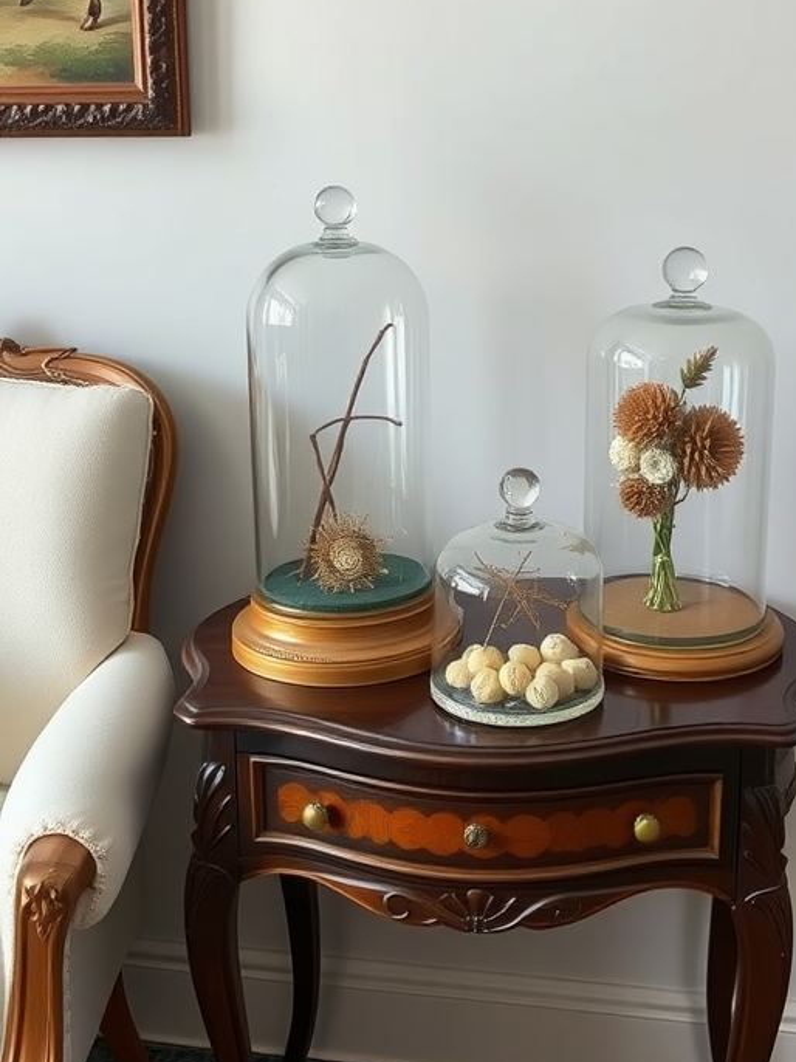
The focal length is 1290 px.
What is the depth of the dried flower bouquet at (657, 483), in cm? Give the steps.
Opposite edges: (627, 390), (679, 607)
True size ≈ 24.8 cm
Size in the image = √((679 - 627)² + (607 - 390)²) = 223 px
Distance from the camera = focal length × true size / size in the image = 1290 × 24.8 / 223 = 143.5 cm
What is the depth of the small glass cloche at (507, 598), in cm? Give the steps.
Opposite edges: (518, 468), (518, 729)
True size ≈ 29.0 cm
Size in the image = 729 - 468 = 261 px
Distance from the camera = focal length × true size / size in the image = 1290 × 29.0 / 261 = 143.3 cm
